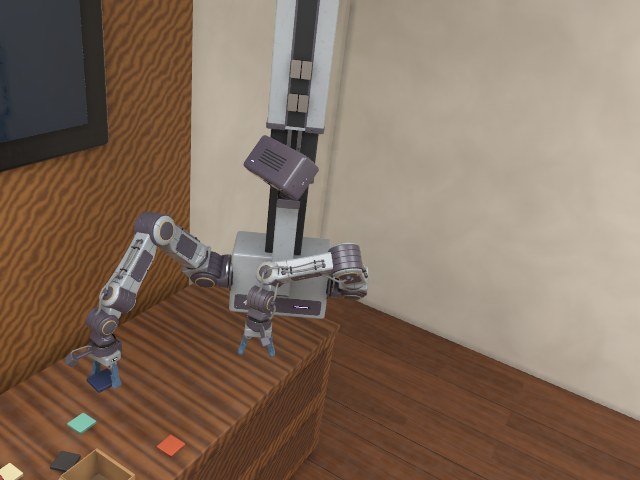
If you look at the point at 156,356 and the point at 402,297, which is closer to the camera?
the point at 156,356

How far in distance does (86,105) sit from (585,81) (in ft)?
7.475

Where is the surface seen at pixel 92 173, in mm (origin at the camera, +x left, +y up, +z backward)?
(809, 236, -2059)

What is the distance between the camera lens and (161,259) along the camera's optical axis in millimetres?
2542

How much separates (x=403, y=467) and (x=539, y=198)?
1.570 metres

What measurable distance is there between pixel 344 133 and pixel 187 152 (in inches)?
54.85

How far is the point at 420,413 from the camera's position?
310.8 cm

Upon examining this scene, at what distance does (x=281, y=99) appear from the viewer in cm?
148.9

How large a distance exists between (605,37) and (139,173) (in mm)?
2202

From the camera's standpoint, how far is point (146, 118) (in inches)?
86.33

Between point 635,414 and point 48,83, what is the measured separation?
333.6 cm

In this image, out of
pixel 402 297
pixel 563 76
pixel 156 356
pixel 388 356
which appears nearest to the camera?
pixel 156 356

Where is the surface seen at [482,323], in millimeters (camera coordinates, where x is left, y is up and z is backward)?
(-1001, -514, -3567)

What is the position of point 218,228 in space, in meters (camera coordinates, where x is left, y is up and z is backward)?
(0.512, 0.058, -2.923)

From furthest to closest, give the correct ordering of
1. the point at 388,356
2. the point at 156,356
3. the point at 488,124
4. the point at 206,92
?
the point at 388,356, the point at 488,124, the point at 206,92, the point at 156,356

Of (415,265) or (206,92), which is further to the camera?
(415,265)

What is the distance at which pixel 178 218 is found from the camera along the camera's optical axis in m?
2.549

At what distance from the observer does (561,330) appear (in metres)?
3.317

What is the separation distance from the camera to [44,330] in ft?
6.917

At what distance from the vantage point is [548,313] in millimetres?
3322

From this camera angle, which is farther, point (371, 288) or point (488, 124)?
point (371, 288)

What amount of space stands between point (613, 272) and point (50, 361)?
272.5 centimetres

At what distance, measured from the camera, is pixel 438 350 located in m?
3.622
